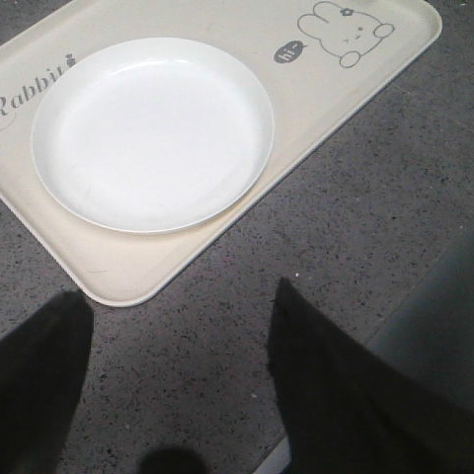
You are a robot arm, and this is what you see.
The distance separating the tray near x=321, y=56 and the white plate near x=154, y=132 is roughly 0.160 meters.
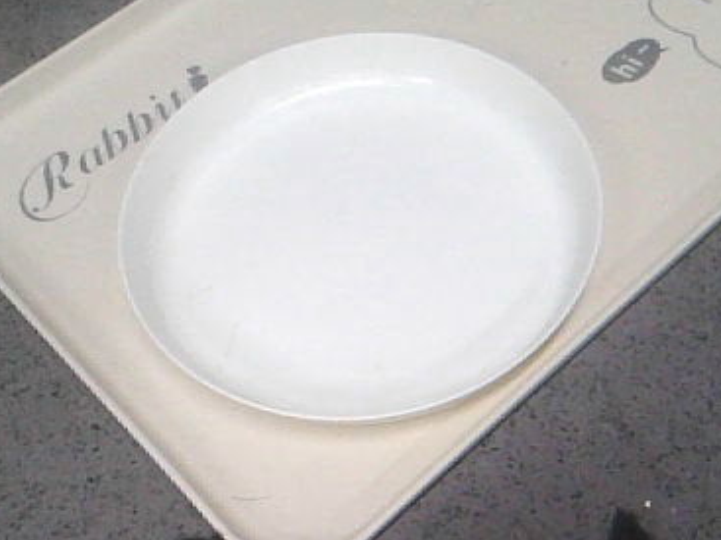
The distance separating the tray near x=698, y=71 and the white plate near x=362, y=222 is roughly 0.161 meters.
